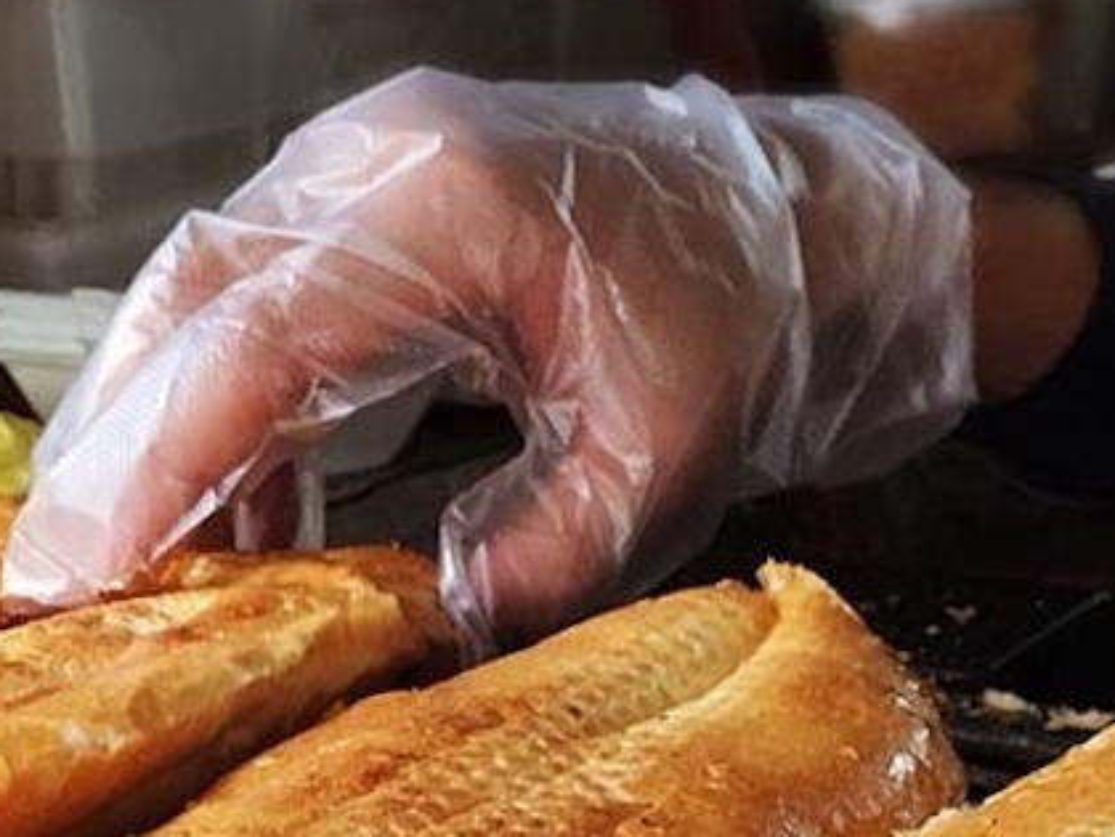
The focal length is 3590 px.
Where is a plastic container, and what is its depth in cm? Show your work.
Pixel: (980, 46)
Endpoints: (834, 54), (1111, 41)
Apparent span = √((1111 − 834)² + (54 − 41)²) = 277 px
Physical span ≈ 9.4 cm
Distance from the camera = focal length × physical span ÷ apparent span = 3590 × 9.4 ÷ 277 = 121.8 cm
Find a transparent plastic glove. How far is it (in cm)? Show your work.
Pixel: (540, 309)
Endpoints: (54, 421), (962, 253)
Apparent span = √((962 − 54)² + (421 − 253)²) = 923 px
Physical span ≈ 19.7 cm
Distance from the camera = focal length × physical span ÷ apparent span = 3590 × 19.7 ÷ 923 = 76.6 cm
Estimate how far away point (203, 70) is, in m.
0.885
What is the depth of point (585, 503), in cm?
76.2
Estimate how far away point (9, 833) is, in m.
0.640
